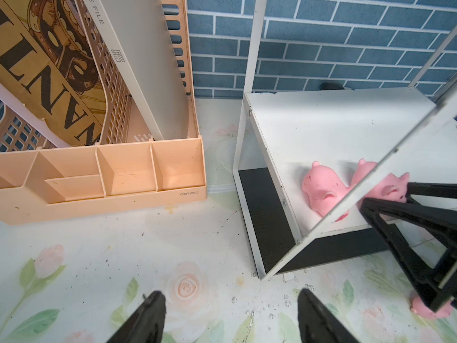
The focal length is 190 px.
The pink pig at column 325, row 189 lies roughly 10.9 centimeters from the fingertips.
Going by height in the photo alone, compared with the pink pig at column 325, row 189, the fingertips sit lower.
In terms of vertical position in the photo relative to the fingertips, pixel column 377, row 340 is further down.
